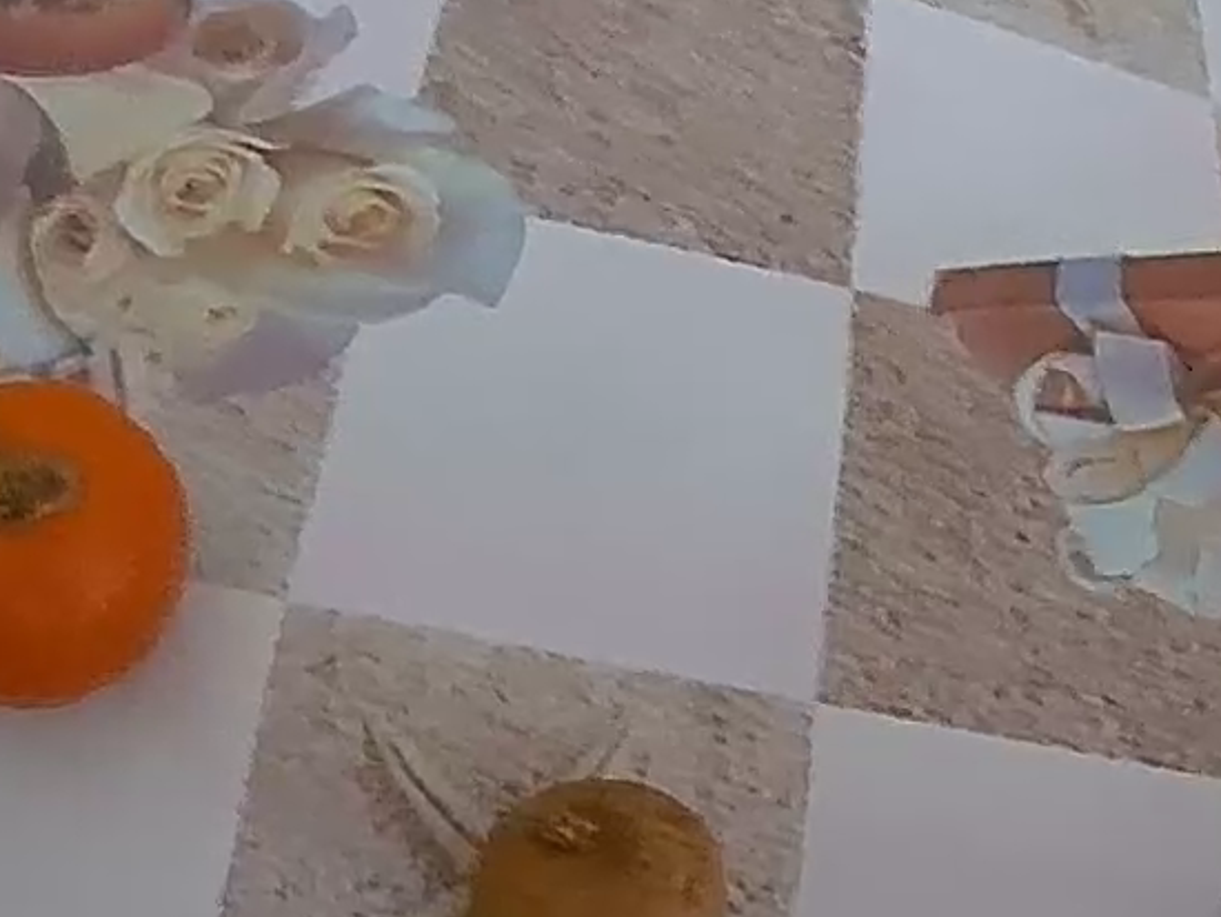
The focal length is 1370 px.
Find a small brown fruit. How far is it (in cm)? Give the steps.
Location: (600, 893)
Edges: (469, 895), (724, 895)
Span in pixels = 724 - 469 = 255 px
Actual span ≈ 2.6 cm
Distance from the camera = focal length · actual span / span in pixels = 1370 · 2.6 / 255 = 14.0 cm
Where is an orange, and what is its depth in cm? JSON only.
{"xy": [21, 562], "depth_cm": 13.2}
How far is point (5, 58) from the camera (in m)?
0.184
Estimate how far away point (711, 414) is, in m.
0.177
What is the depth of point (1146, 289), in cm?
19.2
